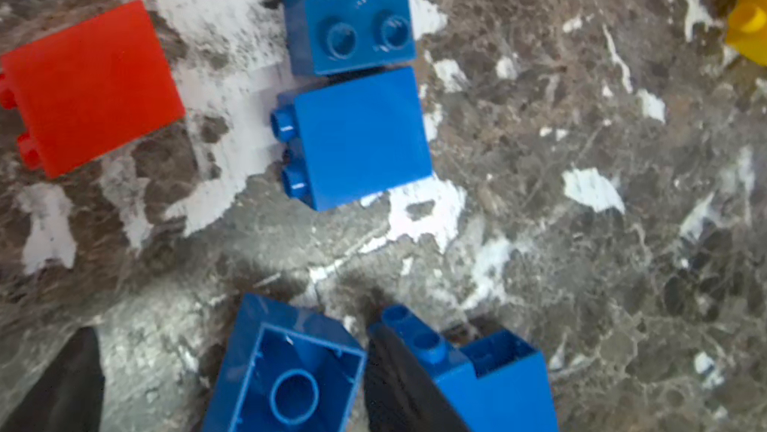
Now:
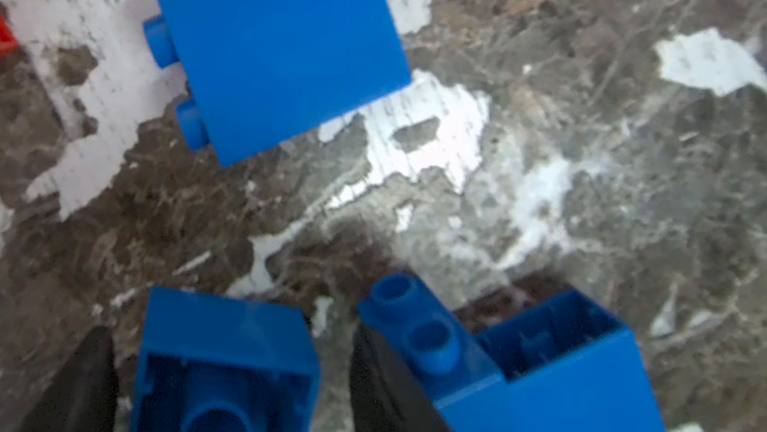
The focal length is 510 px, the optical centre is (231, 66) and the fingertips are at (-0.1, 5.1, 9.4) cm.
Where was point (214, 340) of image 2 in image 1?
[303, 326]
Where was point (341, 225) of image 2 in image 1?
[367, 266]
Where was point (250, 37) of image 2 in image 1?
[345, 132]
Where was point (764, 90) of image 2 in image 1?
[620, 211]
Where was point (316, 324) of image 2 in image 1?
[348, 331]
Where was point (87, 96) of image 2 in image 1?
[217, 152]
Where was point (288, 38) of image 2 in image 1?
[367, 137]
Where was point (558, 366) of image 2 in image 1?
[498, 374]
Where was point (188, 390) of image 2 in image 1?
[279, 361]
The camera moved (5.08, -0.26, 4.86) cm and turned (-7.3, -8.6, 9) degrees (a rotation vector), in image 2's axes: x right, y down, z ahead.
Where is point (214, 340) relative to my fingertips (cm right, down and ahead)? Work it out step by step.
In image 1: (303, 326)
Lens distortion: small
With the camera's turn undone = (303, 326) rotated by (7.3, 8.6, -9) degrees = (412, 237)
Shift in x = 412 − 214 = 198 px
Pixels from centre = 412 − 231 = 181 px
Depth = (focal length × move right − pixels from centre × move ahead) / shift = (510 × 5.08 − 181 × 4.86) / 198 = (2590.8 − 879.66) / 198 = 1711.14 / 198 = 8.6 cm
Right of the camera ≈ -0.3 cm
Down from the camera ≈ 4.3 cm
From the fingertips = (right, down, depth) − fingertips = (-0.3, 4.3, 8.6) − (-0.1, 5.1, 9.4) = (-0.2, -0.8, -0.8) cm
Would the fingertips close on that exact spot? maybe
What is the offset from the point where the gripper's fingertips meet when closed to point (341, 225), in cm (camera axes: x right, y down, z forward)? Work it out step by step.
In image 1: (367, 266)
Lens distortion: small
With the camera's turn undone = (367, 266) rotated by (7.3, 8.6, -9) degrees = (471, 174)
Shift in x = 471 − 341 = 130 px
Pixels from centre = 471 − 231 = 240 px
Depth = (focal length × move right − pixels from centre × move ahead) / shift = (510 × 5.08 − 240 × 4.86) / 130 = (2590.8 − 1166.4) / 130 = 1424.4 / 130 = 11.0 cm
Right of the camera ≈ 2.4 cm
Down from the camera ≈ 3.2 cm
From the fingertips = (right, down, depth) − fingertips = (2.4, 3.2, 11.0) − (-0.1, 5.1, 9.4) = (2.5, -1.9, 1.6) cm
Would the fingertips close on that exact spot? no
